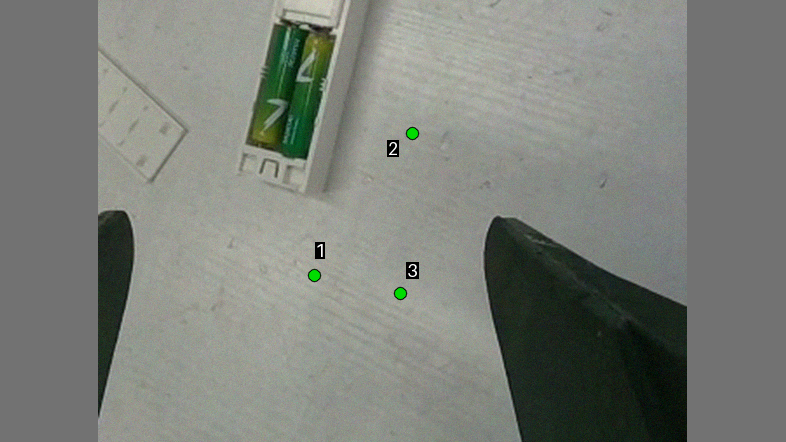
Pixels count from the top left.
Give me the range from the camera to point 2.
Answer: 24.9 centimeters
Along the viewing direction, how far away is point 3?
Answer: 25.2 centimeters
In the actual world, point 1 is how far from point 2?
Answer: 6.5 centimeters
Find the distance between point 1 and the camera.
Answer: 26.1 centimeters
